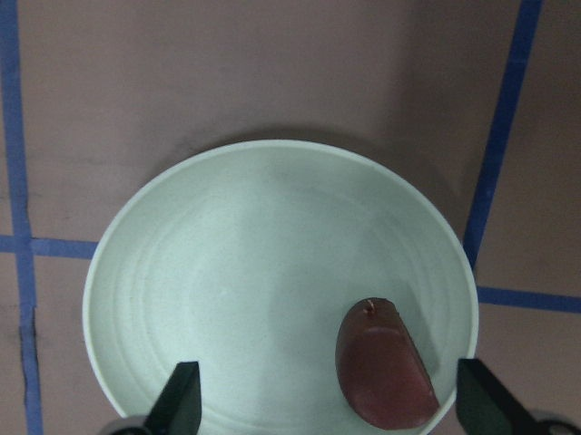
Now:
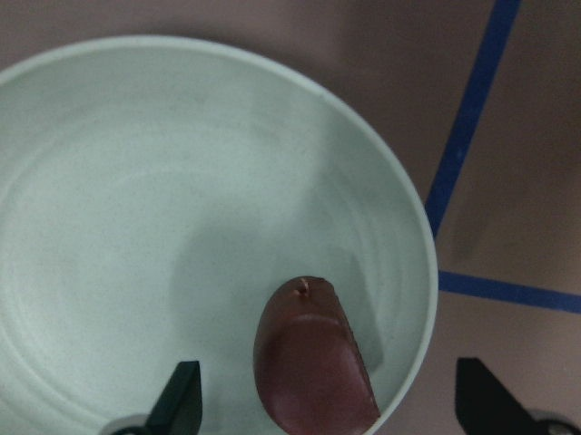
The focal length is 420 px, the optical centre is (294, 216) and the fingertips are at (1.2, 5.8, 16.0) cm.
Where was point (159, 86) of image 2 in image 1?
[255, 169]
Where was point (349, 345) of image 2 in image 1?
[409, 350]
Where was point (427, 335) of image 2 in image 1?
[473, 341]
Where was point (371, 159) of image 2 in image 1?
[414, 206]
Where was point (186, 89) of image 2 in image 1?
[274, 168]
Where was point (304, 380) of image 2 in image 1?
[376, 378]
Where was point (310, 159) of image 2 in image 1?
[368, 208]
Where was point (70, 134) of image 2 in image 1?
[196, 206]
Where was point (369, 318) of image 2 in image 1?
[426, 329]
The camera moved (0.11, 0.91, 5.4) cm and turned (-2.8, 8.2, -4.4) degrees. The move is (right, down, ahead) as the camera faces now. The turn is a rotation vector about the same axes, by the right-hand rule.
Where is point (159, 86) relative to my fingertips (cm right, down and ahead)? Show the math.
Same point in image 1: (255, 169)
Lens distortion: small
Corrected for the turn = (255, 169) rotated by (2.8, -8.2, 4.4) degrees = (197, 141)
Shift in y = 141 − 86 = 55 px
Pixels from centre = 141 − 216 = -75 px
Depth = (focal length × move down − pixels from centre × move ahead) ÷ shift = (420 × 0.91 − (-75) × 5.4) ÷ 55 = (382.2 − (-405)) ÷ 55 = 787.2 ÷ 55 = 14.3 cm
Right of the camera = (x − centre x) × depth ÷ focal length = (159 − 294) × 14.3 ÷ 420 = -4.6 cm
Down from the camera = (y − centre y) × depth ÷ focal length = (86 − 216) × 14.3 ÷ 420 = -4.4 cm
From the fingertips = (right, down, depth) − fingertips = (-4.6, -4.4, 14.3) − (1.2, 5.8, 16.0) = (-5.8, -10.2, -1.7) cm
Is that point where the fingertips would close? no
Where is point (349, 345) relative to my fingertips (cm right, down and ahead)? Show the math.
Same point in image 1: (409, 350)
Lens distortion: small
Corrected for the turn = (409, 350) rotated by (2.8, -8.2, 4.4) degrees = (336, 330)
Shift in y = 330 − 345 = -15 px
Pixels from centre = 330 − 216 = 114 px
Depth = (focal length × move down − pixels from centre × move ahead) ÷ shift = (420 × 0.91 − 114 × 5.4) ÷ (-15) = (382.2 − 615.6) ÷ (-15) = -233.4 ÷ (-15) = 15.6 cm
Right of the camera = (x − centre x) × depth ÷ focal length = (349 − 294) × 15.6 ÷ 420 = 2.0 cm
Down from the camera = (y − centre y) × depth ÷ focal length = (345 − 216) × 15.6 ÷ 420 = 4.8 cm
From the fingertips = (right, down, depth) − fingertips = (2.0, 4.8, 15.6) − (1.2, 5.8, 16.0) = (0.8, -1.0, -0.4) cm
Is that point where the fingertips would close? maybe
